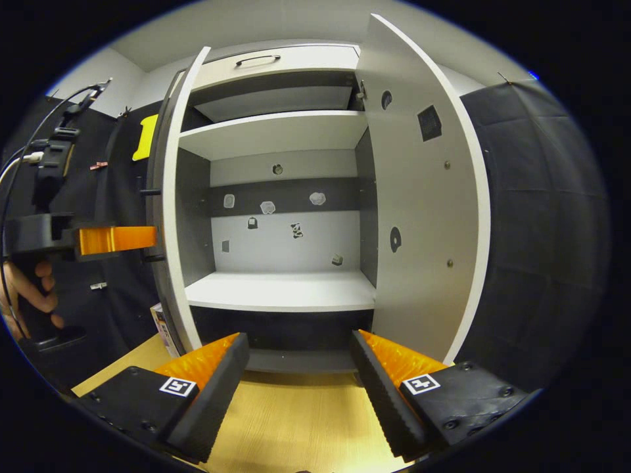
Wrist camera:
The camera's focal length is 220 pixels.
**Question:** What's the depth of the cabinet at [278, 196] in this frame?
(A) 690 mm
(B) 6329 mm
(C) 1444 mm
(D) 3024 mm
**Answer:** A

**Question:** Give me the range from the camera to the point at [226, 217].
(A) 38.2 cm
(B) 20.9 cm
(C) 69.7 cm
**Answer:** C

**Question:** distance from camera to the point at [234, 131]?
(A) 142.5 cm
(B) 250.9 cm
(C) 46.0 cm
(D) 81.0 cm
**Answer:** C

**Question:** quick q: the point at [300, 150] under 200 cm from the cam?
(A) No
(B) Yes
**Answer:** B

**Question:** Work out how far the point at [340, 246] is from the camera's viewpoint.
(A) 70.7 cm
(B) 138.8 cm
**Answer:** A

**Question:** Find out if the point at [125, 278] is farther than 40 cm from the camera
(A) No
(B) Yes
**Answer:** B

